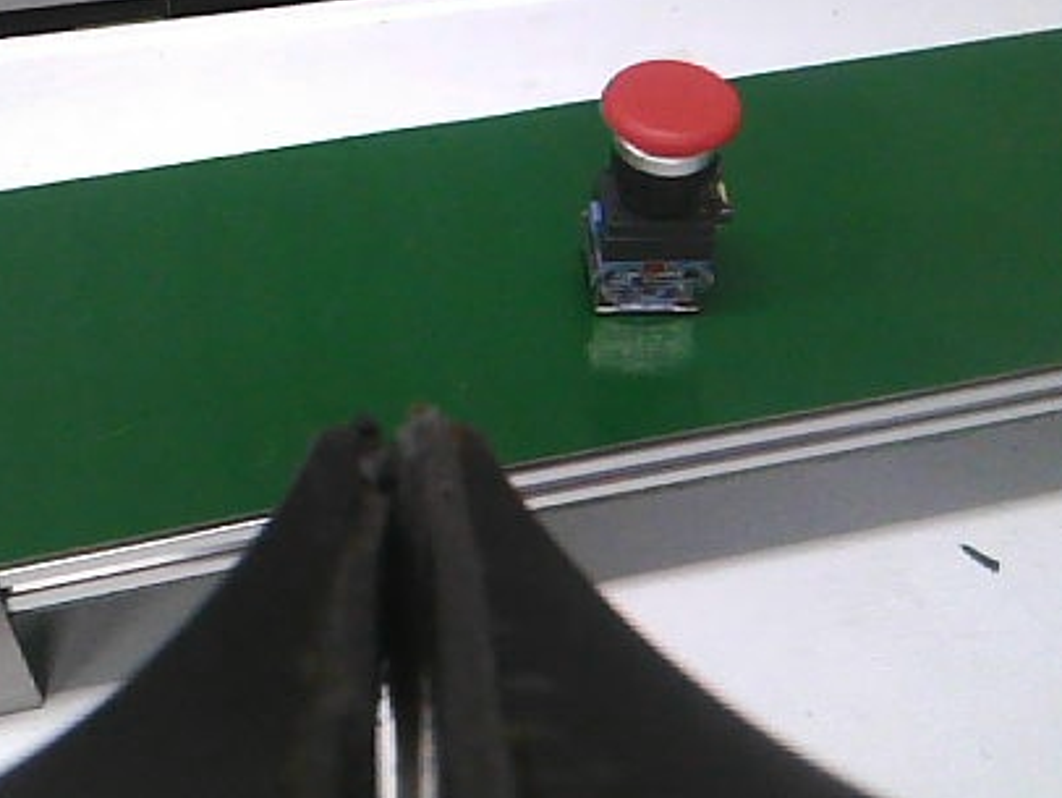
Q: The red button width?
A: 3.6 cm
Q: Checking: how far is the red button from my camera right now?
A: 35.2 cm
